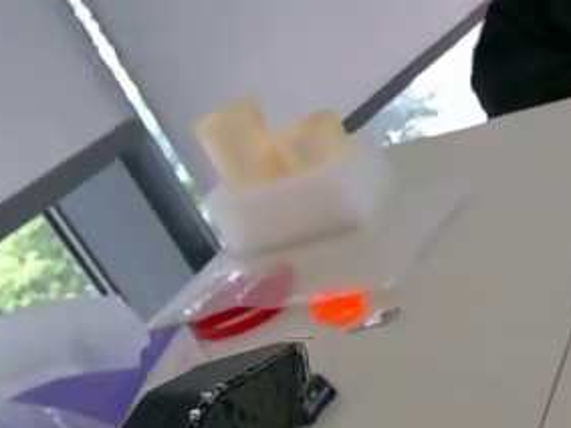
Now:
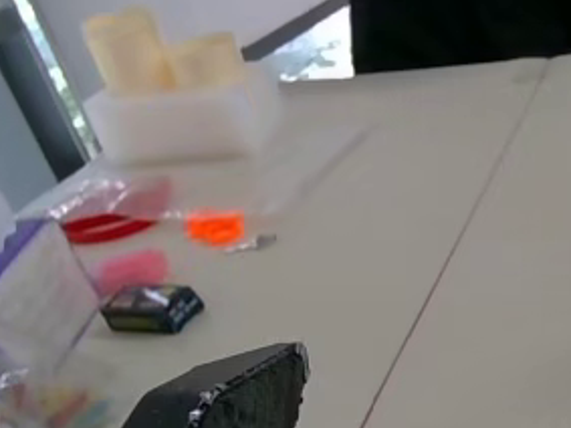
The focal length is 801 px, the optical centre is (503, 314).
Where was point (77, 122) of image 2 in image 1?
[205, 216]
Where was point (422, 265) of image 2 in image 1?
[550, 322]
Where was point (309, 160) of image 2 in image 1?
[422, 223]
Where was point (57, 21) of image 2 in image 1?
[176, 124]
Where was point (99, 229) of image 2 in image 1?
[229, 323]
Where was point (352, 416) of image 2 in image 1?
out of view
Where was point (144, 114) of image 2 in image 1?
[260, 202]
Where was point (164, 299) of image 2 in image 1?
hidden
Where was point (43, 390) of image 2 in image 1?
out of view
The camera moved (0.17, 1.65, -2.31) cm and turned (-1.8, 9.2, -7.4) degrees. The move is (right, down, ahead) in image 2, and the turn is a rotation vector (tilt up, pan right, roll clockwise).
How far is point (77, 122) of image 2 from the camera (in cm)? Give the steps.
Match in image 1: (205, 216)
Lens distortion: too large to triangulate
Depth ≈ 88.5 cm
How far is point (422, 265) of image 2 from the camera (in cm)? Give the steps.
Match in image 1: (550, 322)
Lens distortion: small
Without the rotation = (550, 322) rotated by (1.8, -9.2, 7.4) degrees = (422, 295)
Disparity in y = 295 - 265 = 30 px
Pixels from centre = 295 - 314 = -19 px
Depth = (focal length × move down - pixels from centre × move ahead) / disparity = (801 × 1.65 - (-19) × (-2.31)) / 30 = (1321.65 - 43.89) / 30 = 1277.76 / 30 = 42.6 cm
